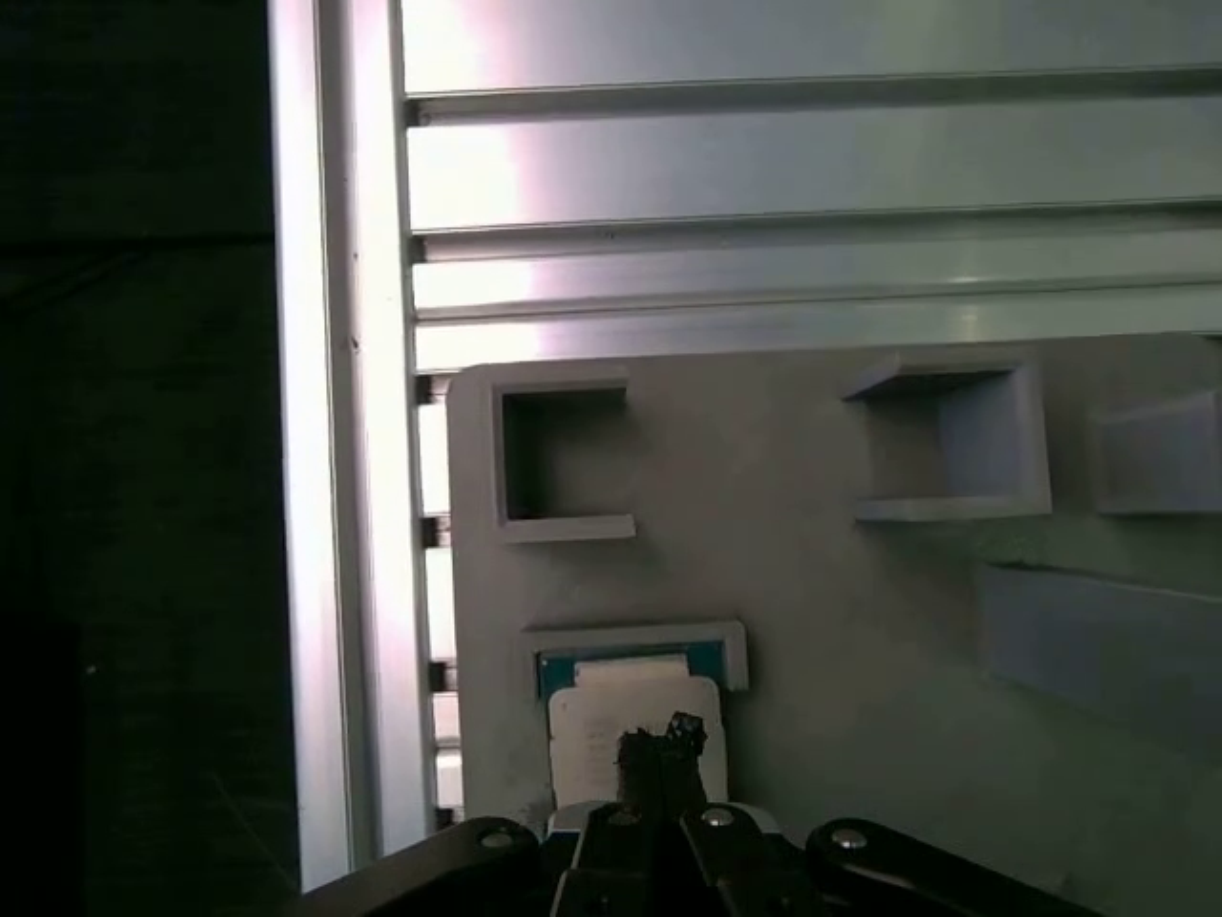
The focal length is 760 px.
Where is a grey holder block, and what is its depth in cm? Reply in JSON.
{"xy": [951, 419], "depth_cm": 20.0}
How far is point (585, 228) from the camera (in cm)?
21.6
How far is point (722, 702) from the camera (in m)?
0.196
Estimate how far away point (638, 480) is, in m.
0.206
